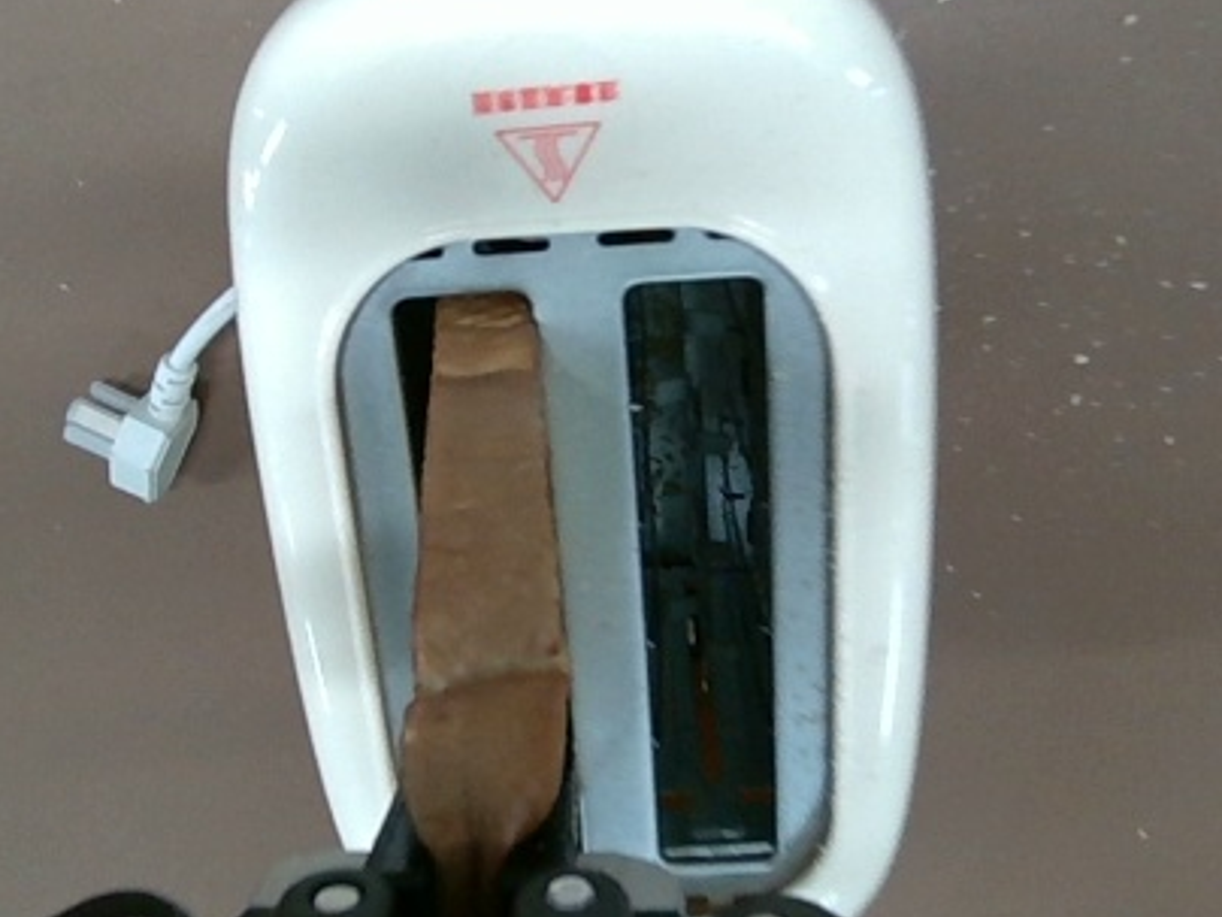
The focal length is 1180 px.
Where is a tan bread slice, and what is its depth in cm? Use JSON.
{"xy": [494, 664], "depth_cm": 14.8}
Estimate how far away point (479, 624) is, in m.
0.15
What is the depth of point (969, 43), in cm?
34.0
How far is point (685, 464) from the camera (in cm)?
22.6
